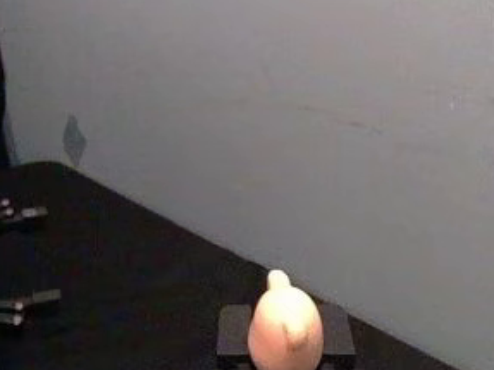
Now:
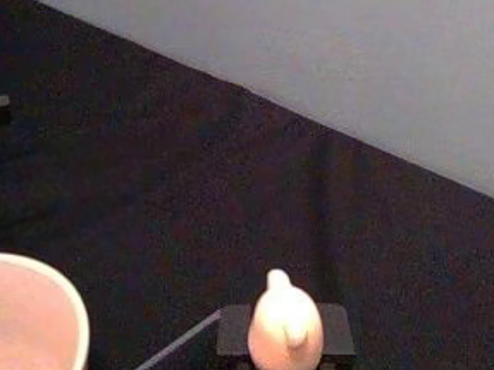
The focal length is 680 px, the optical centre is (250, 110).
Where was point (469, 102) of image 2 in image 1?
[468, 298]
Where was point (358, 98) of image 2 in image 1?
[369, 286]
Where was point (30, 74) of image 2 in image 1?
[67, 248]
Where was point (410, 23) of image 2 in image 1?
[413, 224]
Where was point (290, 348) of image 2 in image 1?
moved
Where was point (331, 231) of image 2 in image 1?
out of view
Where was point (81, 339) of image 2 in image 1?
out of view
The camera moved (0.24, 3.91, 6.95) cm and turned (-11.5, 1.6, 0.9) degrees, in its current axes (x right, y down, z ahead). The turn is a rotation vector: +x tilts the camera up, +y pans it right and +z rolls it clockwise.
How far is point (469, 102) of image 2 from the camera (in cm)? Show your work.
In image 1: (468, 298)
Lens distortion: small
Without the rotation = (468, 298) rotated by (11.5, -1.6, -0.9) degrees = (442, 153)
Parallax in y = 153 - 102 = 51 px
Pixels from centre = 153 - 110 = 43 px
Depth = (focal length · move down - pixels from centre · move ahead) / parallax = (680 · 3.91 - 43 · 6.95) / 51 = (2658.8 - 298.85) / 51 = 2359.95 / 51 = 46.3 cm
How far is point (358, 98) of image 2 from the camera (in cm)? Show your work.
In image 1: (369, 286)
Lens distortion: small
Without the rotation = (369, 286) rotated by (11.5, -1.6, -0.9) degrees = (348, 144)
Parallax in y = 144 - 98 = 46 px
Pixels from centre = 144 - 110 = 34 px
Depth = (focal length · move down - pixels from centre · move ahead) / parallax = (680 · 3.91 - 34 · 6.95) / 46 = (2658.8 - 236.3) / 46 = 2422.5 / 46 = 52.7 cm
